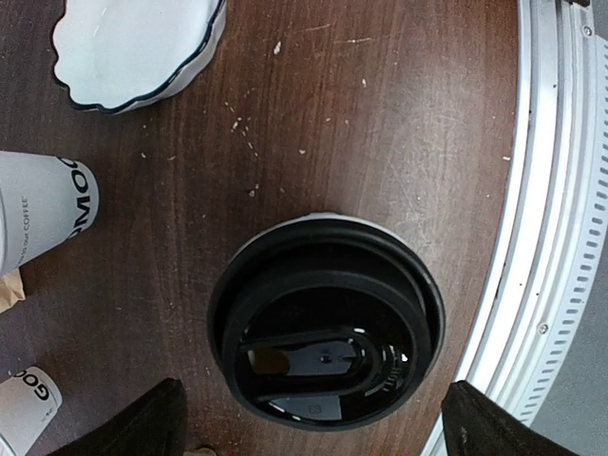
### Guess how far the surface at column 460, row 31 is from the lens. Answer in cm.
The depth is 18.6 centimeters.

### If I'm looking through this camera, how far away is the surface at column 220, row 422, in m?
Looks like 0.263 meters.

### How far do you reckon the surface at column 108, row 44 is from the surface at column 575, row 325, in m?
Straight line: 0.479 meters.

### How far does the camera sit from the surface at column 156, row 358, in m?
I'd estimate 0.249 meters.

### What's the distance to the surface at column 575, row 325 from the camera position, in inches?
Roughly 9.1 inches from the viewpoint.

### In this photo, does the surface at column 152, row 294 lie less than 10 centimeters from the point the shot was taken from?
No

